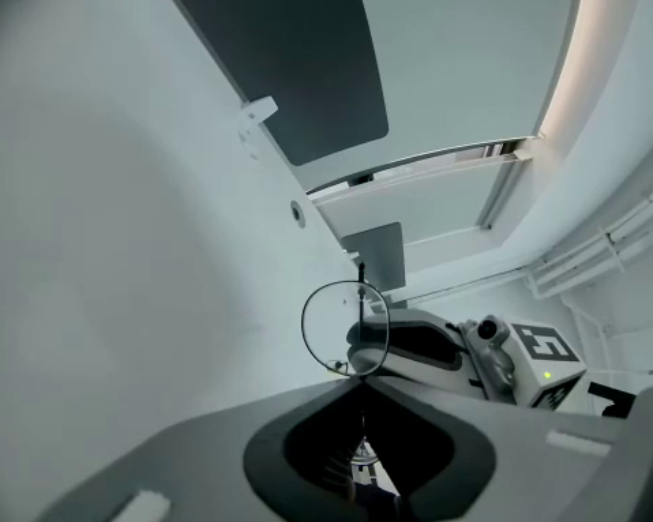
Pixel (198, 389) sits 15 cm from the camera.
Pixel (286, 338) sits 30 cm from the camera.
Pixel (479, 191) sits 81 cm from the camera.
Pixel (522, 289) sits 150 cm from the camera.
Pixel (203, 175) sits 23 cm from the camera.
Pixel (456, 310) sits 169 cm from the camera.
